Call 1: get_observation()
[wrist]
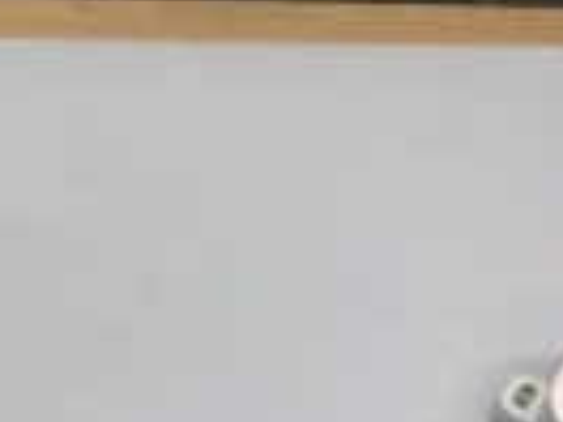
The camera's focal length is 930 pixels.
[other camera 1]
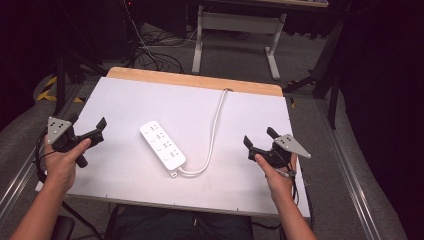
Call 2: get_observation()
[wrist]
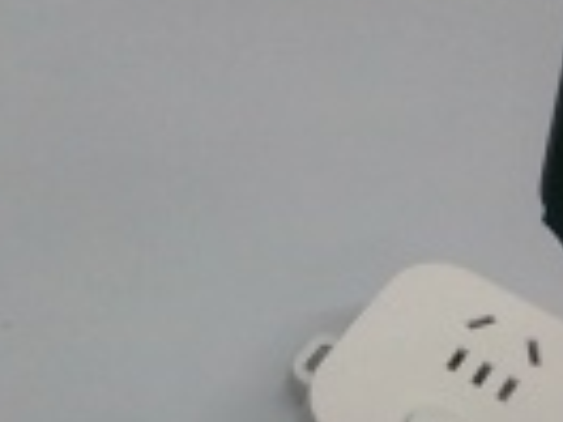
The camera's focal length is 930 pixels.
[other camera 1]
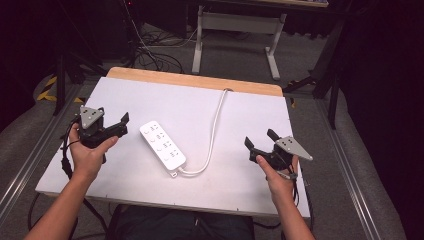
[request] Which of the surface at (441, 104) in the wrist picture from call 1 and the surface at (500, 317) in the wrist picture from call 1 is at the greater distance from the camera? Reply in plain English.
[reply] Comparing how far the surface at (441, 104) in the wrist picture from call 1 and the surface at (500, 317) in the wrist picture from call 1 are from the camera, the farther is the surface at (441, 104) in the wrist picture from call 1.
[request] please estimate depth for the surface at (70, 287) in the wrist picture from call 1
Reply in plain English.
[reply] The surface at (70, 287) in the wrist picture from call 1 lies at roughly 11.3 in from the camera.
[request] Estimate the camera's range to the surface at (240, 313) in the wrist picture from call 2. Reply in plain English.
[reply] The distance from the camera to the surface at (240, 313) in the wrist picture from call 2 is 10.8 in.
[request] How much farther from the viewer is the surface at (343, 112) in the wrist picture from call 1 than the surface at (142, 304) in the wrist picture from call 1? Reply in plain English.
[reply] Along the optical axis, the surface at (343, 112) in the wrist picture from call 1 is offset behind the surface at (142, 304) in the wrist picture from call 1 by 4.9 in.
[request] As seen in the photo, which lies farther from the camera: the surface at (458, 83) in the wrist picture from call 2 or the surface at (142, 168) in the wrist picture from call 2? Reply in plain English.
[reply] Between the surface at (458, 83) in the wrist picture from call 2 and the surface at (142, 168) in the wrist picture from call 2, the object deeper in the scene is the surface at (458, 83) in the wrist picture from call 2.
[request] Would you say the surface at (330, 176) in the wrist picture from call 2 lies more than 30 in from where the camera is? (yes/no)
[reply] No
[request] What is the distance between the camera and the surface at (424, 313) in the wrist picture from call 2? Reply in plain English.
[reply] The surface at (424, 313) in the wrist picture from call 2 is at a depth of 9.5 in.
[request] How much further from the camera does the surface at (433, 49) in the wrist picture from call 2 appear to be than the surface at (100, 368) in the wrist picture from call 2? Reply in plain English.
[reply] The difference in camera distance, the surface at (433, 49) in the wrist picture from call 2 minus the surface at (100, 368) in the wrist picture from call 2, is 5.0 in.
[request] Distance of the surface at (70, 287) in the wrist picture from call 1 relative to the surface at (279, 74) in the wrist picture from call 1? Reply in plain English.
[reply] As the crow flies, the surface at (279, 74) in the wrist picture from call 1 to the surface at (70, 287) in the wrist picture from call 1 is 7.1 in.
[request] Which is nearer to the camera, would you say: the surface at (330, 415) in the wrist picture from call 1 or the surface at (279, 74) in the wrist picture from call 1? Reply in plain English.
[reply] Between the surface at (330, 415) in the wrist picture from call 1 and the surface at (279, 74) in the wrist picture from call 1, the one closer to the camera is the surface at (330, 415) in the wrist picture from call 1.
